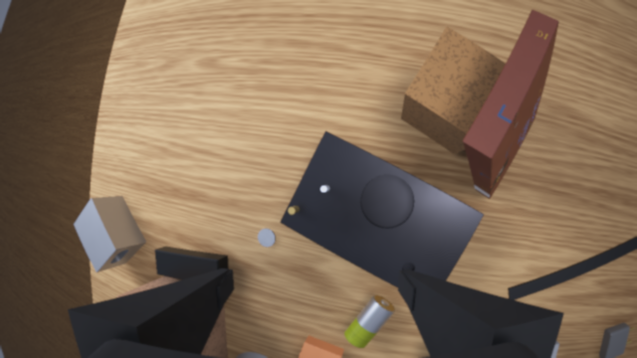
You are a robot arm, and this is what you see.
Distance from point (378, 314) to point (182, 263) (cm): 21 cm
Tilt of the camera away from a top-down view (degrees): 13°
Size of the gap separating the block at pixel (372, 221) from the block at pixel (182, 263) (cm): 8 cm
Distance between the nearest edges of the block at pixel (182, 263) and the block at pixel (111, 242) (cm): 4 cm
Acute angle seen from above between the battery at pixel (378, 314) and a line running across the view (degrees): 58°
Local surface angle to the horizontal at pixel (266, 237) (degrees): 0°
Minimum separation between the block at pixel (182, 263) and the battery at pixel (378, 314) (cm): 14 cm
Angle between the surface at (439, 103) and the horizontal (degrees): 0°
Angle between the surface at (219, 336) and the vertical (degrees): 0°
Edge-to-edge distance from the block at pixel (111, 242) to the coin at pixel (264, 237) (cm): 16 cm
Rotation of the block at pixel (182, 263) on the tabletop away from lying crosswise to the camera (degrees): 0°
